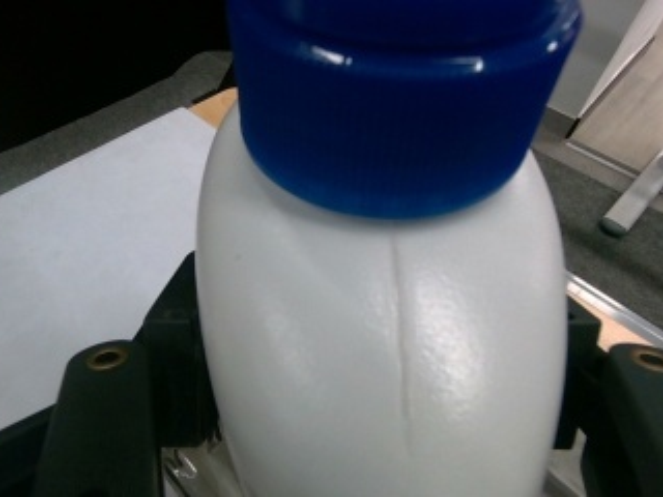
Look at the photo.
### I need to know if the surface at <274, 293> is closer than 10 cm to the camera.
yes

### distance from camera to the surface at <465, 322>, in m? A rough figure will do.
Somewhere near 0.06 m.

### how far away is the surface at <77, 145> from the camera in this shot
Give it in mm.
1308 mm.

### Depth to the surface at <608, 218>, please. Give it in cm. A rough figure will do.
I'd say 125 cm.

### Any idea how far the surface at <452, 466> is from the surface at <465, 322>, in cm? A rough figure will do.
That's roughly 2 cm.

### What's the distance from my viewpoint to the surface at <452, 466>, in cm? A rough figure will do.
6 cm, roughly.

